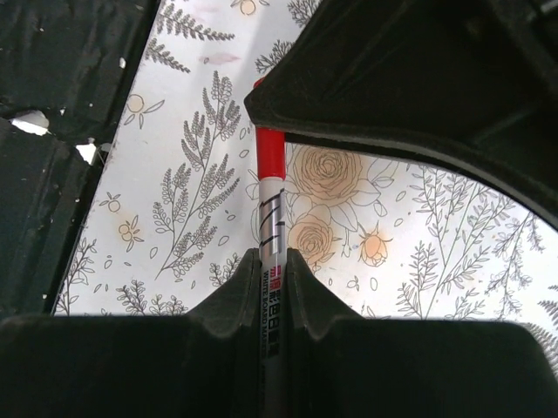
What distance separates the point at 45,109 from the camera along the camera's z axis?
16.2 cm

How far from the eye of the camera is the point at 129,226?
175mm

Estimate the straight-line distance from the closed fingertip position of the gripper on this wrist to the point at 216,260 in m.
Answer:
0.05

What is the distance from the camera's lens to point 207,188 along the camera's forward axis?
0.586 ft

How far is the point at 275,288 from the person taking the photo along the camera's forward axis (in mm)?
110

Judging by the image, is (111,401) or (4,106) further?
(4,106)

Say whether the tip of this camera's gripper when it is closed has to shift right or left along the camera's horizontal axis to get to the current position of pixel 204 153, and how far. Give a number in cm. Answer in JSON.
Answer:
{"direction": "left", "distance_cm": 3.7}

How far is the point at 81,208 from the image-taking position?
0.564 ft

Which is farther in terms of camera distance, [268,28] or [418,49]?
[268,28]

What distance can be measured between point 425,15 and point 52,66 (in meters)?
0.16

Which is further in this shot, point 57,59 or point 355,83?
point 57,59

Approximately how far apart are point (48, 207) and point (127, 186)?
0.133 ft

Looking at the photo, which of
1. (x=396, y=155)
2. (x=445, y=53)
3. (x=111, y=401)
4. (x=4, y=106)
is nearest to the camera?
(x=111, y=401)

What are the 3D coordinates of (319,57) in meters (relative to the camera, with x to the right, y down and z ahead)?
(0.013, -0.050, 0.109)

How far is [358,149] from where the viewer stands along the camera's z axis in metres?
0.12

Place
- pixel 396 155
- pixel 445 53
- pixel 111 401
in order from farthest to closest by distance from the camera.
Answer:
pixel 396 155, pixel 445 53, pixel 111 401

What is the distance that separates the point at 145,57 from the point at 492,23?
147 millimetres

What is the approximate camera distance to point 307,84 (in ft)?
0.37

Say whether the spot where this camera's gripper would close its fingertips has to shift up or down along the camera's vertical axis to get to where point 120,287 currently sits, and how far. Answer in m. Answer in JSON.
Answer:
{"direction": "down", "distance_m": 0.020}

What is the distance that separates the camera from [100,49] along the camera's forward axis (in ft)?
0.53

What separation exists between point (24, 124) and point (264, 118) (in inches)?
4.81

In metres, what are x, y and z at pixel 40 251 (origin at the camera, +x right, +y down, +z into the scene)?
(-0.121, 0.019, 0.171)

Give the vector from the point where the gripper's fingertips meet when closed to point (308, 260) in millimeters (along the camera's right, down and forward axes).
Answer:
(18, 8, 46)

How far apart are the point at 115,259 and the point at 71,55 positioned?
10.1 cm

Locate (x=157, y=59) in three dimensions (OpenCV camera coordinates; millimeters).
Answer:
(-59, -74, 164)

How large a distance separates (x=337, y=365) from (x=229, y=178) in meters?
0.16

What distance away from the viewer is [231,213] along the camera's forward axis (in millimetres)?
183
